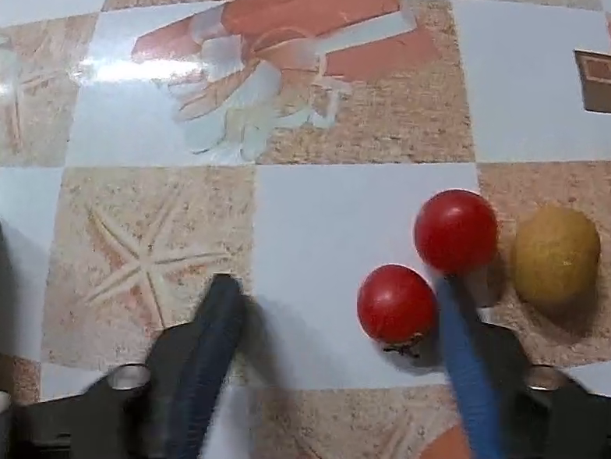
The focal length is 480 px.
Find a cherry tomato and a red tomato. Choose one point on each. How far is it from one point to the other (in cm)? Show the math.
Cherry tomato: at (455, 228), depth ≈ 11.2 cm
Red tomato: at (394, 298), depth ≈ 11.0 cm
Difference across the image ≈ 2.2 cm
Depth difference = 11.2 - 11.0 = 0.2 cm
Straight-line distance = √(difference across the image² + depth difference²) = √(2.2² + 0.2²) = 2.2 cm
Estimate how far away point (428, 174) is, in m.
0.139
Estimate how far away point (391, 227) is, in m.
0.133
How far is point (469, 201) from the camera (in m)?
0.115
